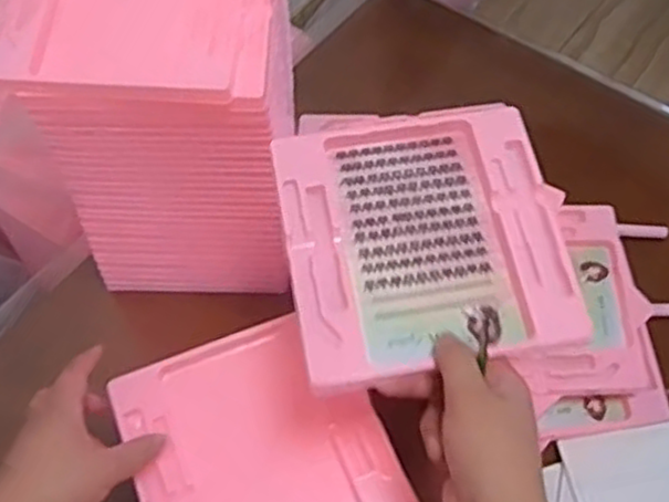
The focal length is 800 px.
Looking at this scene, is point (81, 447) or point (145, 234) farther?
point (145, 234)

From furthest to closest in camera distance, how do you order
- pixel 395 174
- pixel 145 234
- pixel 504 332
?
1. pixel 145 234
2. pixel 395 174
3. pixel 504 332

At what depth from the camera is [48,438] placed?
0.548 metres

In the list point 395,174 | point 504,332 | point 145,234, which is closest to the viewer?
point 504,332

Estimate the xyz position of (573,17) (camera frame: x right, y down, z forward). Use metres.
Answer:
(0.708, -0.694, 2.341)

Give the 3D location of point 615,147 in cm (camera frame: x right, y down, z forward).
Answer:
(36.5, -13.4, 102.4)

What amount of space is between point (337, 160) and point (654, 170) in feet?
1.858

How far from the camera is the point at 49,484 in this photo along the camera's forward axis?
520mm

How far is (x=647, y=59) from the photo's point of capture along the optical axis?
2.215 m

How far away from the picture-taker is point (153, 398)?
650 millimetres

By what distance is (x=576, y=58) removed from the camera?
2.274 metres

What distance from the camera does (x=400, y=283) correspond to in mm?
552

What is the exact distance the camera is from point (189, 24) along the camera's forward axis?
0.630m

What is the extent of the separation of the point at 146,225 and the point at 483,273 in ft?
1.225

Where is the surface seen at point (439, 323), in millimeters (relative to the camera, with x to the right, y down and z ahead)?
(71, 49, 536)

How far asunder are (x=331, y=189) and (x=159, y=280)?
332 mm

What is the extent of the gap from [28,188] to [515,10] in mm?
1665

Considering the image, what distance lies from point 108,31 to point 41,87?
68mm

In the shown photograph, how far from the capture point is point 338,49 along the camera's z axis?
42.50 inches

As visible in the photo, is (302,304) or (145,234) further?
(145,234)

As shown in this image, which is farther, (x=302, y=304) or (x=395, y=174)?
(x=395, y=174)

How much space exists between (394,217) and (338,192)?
0.145 feet

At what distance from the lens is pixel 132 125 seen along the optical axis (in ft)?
2.158
